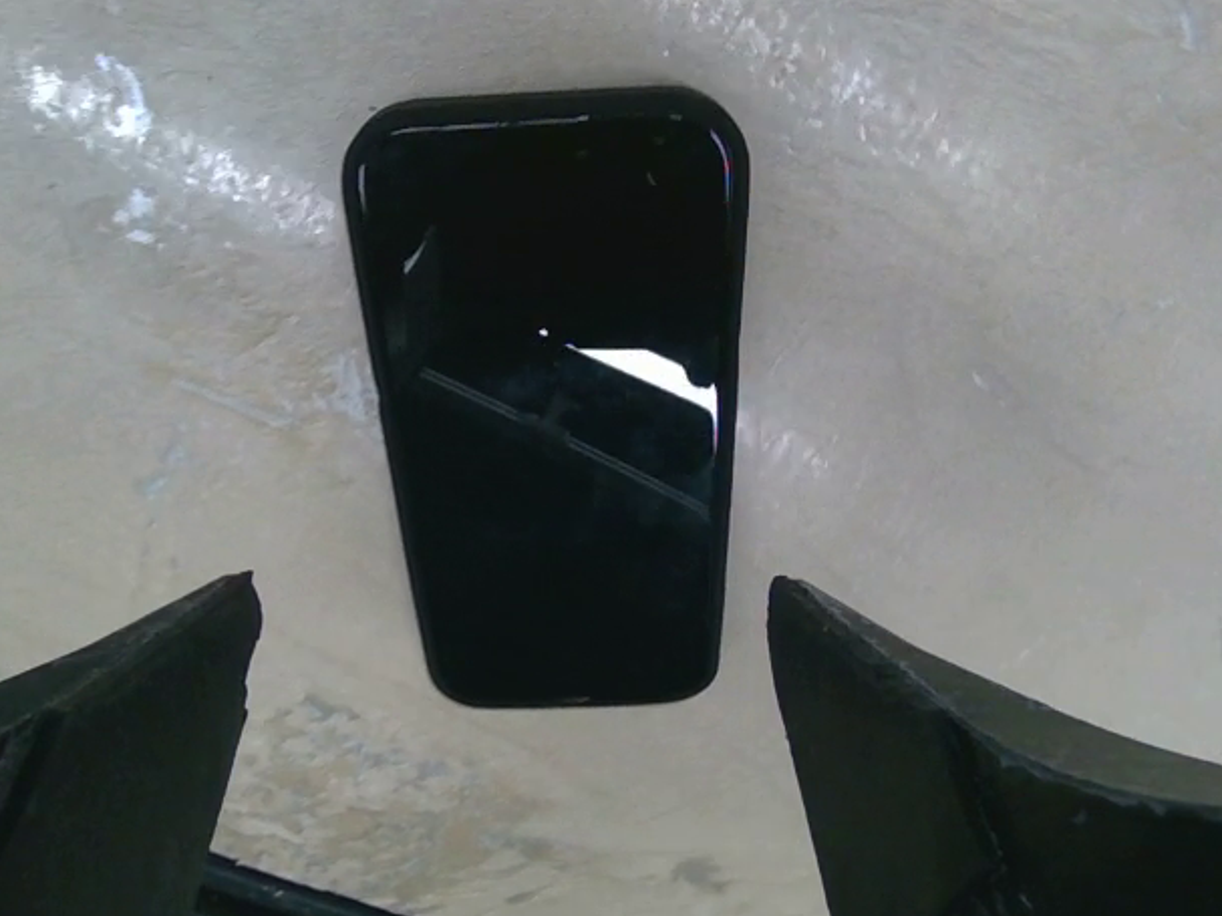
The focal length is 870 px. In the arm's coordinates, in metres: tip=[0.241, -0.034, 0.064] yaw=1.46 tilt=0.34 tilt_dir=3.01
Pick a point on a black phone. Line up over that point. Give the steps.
Black phone: at (548, 206)
Where the gripper would land: (519, 456)
Error right in the image: about 0.006 m
Error up in the image: about 0.055 m
Image right, in the arm's axes = (cos(yaw), sin(yaw)) = (cos(1.46), sin(1.46)) = (0.111, 0.994)
Image up, in the arm's axes = (-sin(yaw), cos(yaw)) = (-0.994, 0.111)
Move = error right * image right + error up * image up = 0.006 * (0.111, 0.994) + 0.055 * (-0.994, 0.111) = (-0.054, 0.012) m
New position = tip + move = (0.241, -0.034) + (-0.054, 0.012) = (0.187, -0.022) m
Length of the move = sqrt((-0.054)^2 + 0.012^2) = 0.055 m
Already lined up (within 0.02 m)? 0.055 >= 0.02, so no
